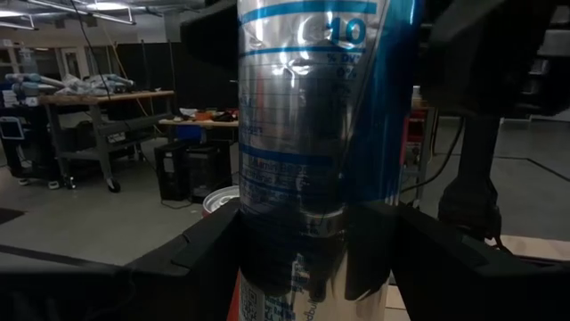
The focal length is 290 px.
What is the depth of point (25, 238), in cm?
218.7
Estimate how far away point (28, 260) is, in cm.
193.0
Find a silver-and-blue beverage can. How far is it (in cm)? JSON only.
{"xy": [329, 52], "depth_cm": 6.4}
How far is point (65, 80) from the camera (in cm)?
290.5
